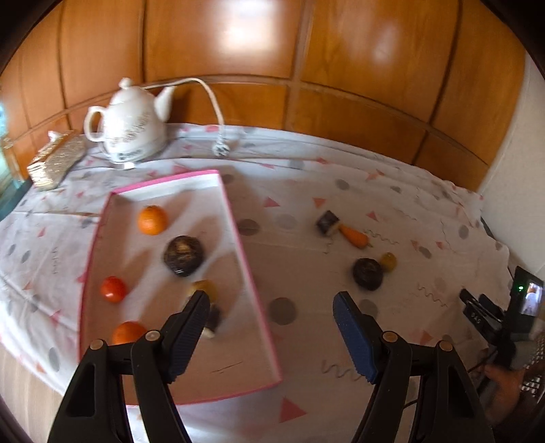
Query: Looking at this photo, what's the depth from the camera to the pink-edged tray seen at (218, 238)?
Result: It's roughly 0.252 m from the lens.
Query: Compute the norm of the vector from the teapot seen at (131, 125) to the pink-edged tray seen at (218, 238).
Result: About 0.306 m.
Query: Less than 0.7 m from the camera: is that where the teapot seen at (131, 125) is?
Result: yes
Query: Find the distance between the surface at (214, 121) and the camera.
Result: Depth: 0.448 m.
